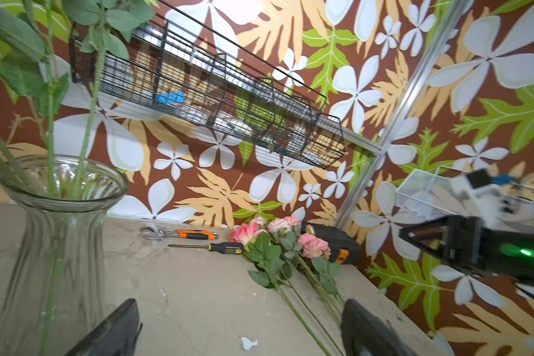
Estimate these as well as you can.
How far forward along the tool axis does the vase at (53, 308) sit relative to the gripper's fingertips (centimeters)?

Still 8.2 centimeters.

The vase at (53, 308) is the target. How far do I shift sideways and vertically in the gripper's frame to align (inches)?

Shift 7.5 inches left and 4.3 inches down.

